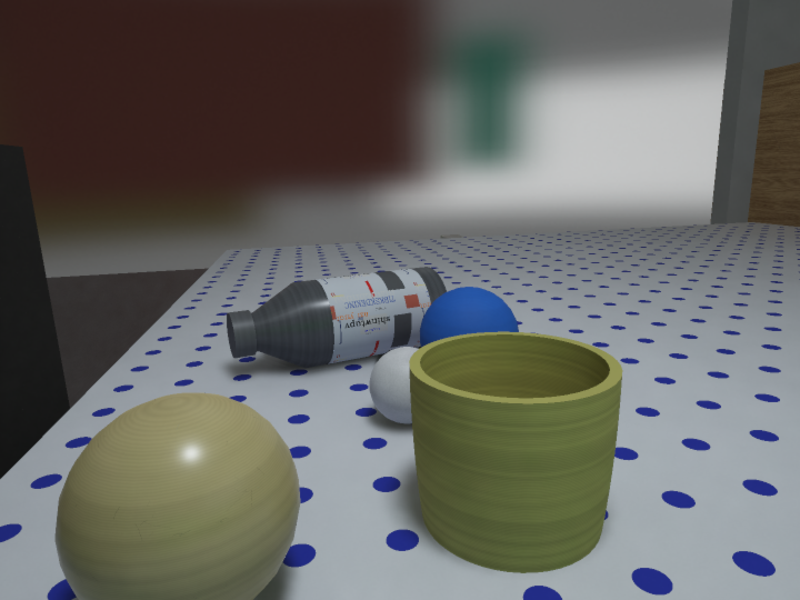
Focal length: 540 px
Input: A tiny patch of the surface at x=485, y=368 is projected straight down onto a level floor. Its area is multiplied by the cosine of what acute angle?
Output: 89 degrees
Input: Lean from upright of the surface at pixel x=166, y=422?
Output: 71 degrees
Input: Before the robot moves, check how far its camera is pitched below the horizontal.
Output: 13 degrees
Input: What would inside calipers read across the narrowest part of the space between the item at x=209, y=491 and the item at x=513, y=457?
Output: 0.043 m
